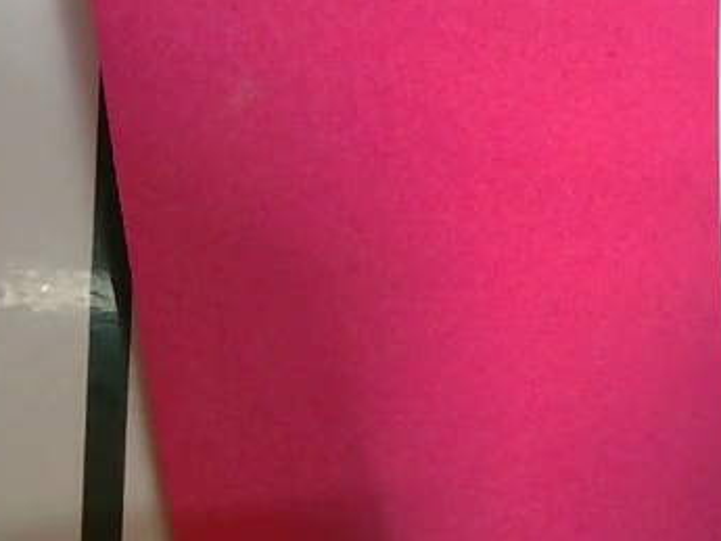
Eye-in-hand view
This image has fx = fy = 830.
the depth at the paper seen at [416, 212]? 9.7 cm
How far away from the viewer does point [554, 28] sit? 10.7 cm
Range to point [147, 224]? 7.9 cm
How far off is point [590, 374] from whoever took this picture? 11.4 cm
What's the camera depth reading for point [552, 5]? 10.7 cm
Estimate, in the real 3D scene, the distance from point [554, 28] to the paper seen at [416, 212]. 3.2 cm
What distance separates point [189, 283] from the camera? 8.2 cm
